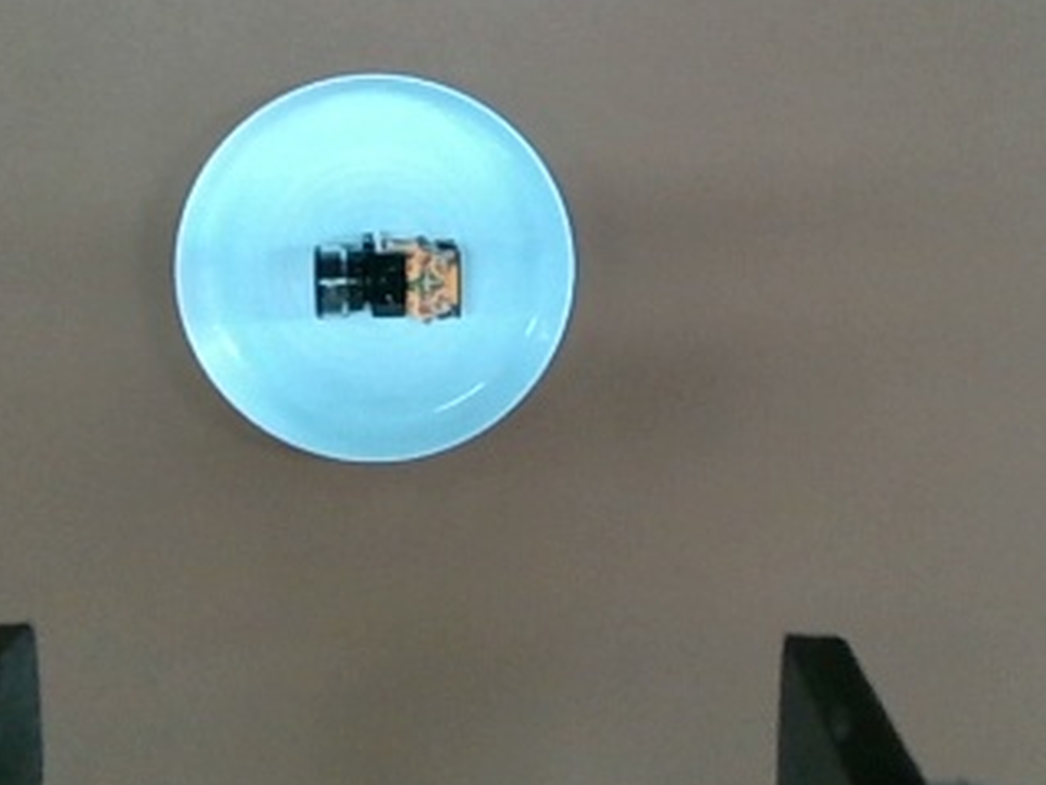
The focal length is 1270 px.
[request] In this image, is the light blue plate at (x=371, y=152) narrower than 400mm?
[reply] Yes.
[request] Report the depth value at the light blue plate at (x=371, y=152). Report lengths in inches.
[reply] That's 23.3in.
